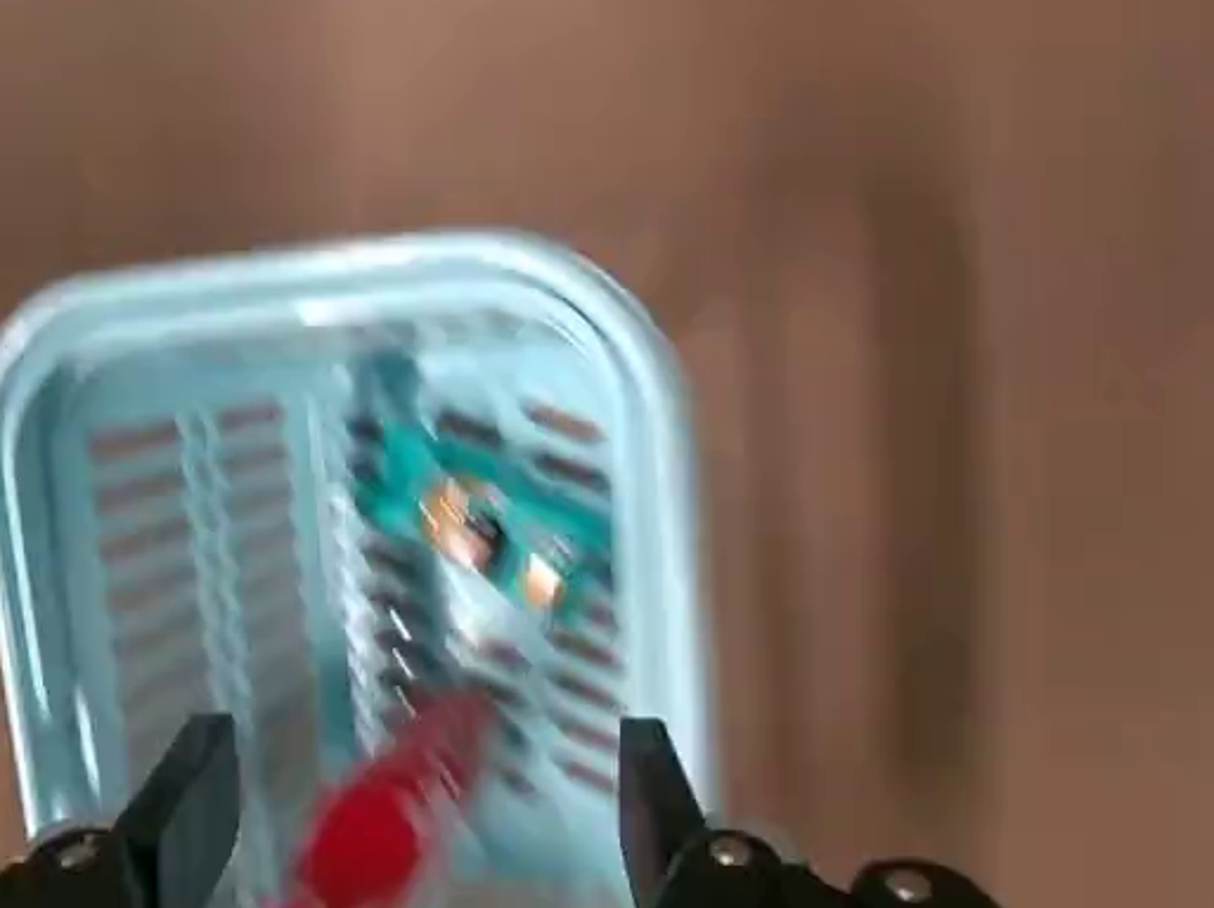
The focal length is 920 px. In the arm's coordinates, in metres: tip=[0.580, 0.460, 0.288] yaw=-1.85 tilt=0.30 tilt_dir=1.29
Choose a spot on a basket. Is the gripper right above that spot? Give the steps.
Basket: pixel (337, 303)
Spot straight below the gripper: (647, 475)
Gap right in the picture ≈ -0.067 m
Gap up in the picture ≈ 0.077 m
Picture right, in the arm's axes = (cos(yaw), sin(yaw)) = (cos(-1.85), sin(-1.85)) = (-0.276, -0.961)
Picture up, in the arm's axes = (-sin(yaw), cos(yaw)) = (0.961, -0.276)
Move = gap right × picture right + gap up × picture up = -0.067 × (-0.276, -0.961) + 0.077 × (0.961, -0.276) = (0.092, 0.043) m
Target = tip + move = (0.580, 0.460) + (0.092, 0.043) = (0.672, 0.503) m
Distance to move = √(0.092² + 0.043²) = 0.102 m
Lined up (within 0.02 m)? 0.102 ≥ 0.02, so no
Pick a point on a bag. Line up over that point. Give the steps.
Bag: pixel (467, 516)
Spot straight below the gripper: (647, 475)
Gap right in the picture ≈ -0.086 m
Gap up in the picture ≈ -0.024 m
Picture right, in the arm's axes = (cos(yaw), sin(yaw)) = (cos(-1.85), sin(-1.85)) = (-0.276, -0.961)
Picture up, in the arm's axes = (-sin(yaw), cos(yaw)) = (0.961, -0.276)
Move = gap right × picture right + gap up × picture up = -0.086 × (-0.276, -0.961) + (-0.024) × (0.961, -0.276) = (0.001, 0.089) m
Target = tip + move = (0.580, 0.460) + (0.001, 0.089) = (0.581, 0.549) m
Distance to move = √(0.001² + 0.089²) = 0.089 m
Lined up already (within 0.02 m)? 0.089 ≥ 0.02, so no
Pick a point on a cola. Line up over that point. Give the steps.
Cola: pixel (360, 835)
Spot straight below the gripper: (647, 475)
Gap right in the picture ≈ -0.088 m
Gap up in the picture ≈ -0.119 m
Picture right, in the arm's axes = (cos(yaw), sin(yaw)) = (cos(-1.85), sin(-1.85)) = (-0.276, -0.961)
Picture up, in the arm's axes = (-sin(yaw), cos(yaw)) = (0.961, -0.276)
Move = gap right × picture right + gap up × picture up = -0.088 × (-0.276, -0.961) + (-0.119) × (0.961, -0.276) = (-0.090, 0.117) m
Target = tip + move = (0.580, 0.460) + (-0.090, 0.117) = (0.490, 0.577) m
Distance to move = √((-0.090)² + 0.117²) = 0.148 m
Lined up already (within 0.02 m)? 0.148 ≥ 0.02, so no
